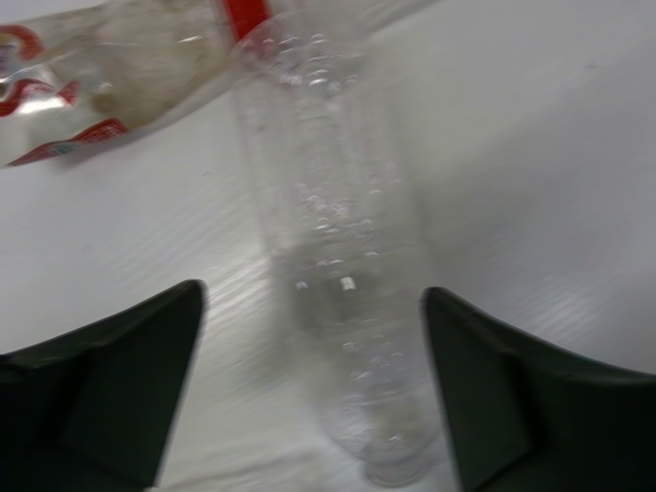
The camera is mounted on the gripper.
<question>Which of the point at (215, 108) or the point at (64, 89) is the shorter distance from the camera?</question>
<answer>point at (64, 89)</answer>
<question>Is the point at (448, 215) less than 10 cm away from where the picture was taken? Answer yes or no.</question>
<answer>No</answer>
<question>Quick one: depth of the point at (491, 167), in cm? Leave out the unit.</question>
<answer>19.7</answer>
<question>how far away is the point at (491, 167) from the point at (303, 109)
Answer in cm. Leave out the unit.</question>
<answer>9.8</answer>
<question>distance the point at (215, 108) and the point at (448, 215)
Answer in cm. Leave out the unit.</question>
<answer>13.2</answer>
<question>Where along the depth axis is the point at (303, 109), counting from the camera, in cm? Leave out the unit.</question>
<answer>20.5</answer>
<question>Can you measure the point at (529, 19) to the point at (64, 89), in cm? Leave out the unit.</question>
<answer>22.0</answer>
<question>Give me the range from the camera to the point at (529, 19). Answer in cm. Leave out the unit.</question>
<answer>19.4</answer>
